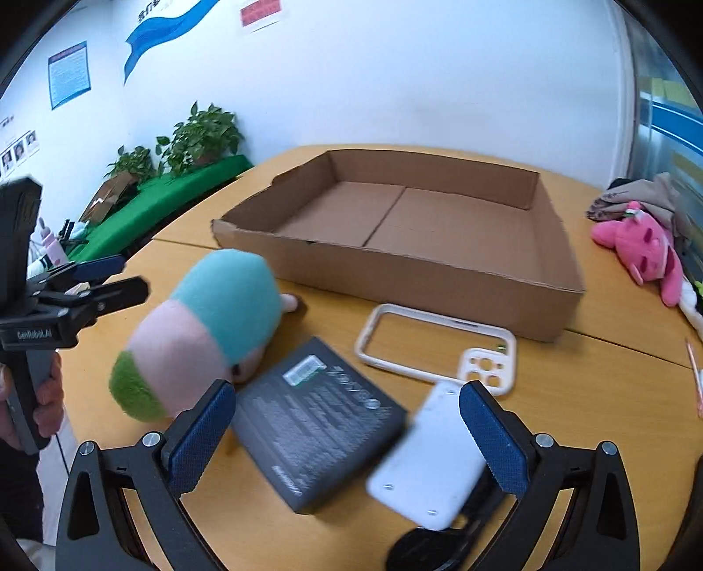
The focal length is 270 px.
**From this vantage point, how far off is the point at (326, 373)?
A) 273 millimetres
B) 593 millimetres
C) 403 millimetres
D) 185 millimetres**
D

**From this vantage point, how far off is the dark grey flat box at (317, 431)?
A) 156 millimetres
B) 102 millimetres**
A

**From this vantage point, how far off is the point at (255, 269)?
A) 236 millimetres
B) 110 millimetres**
A

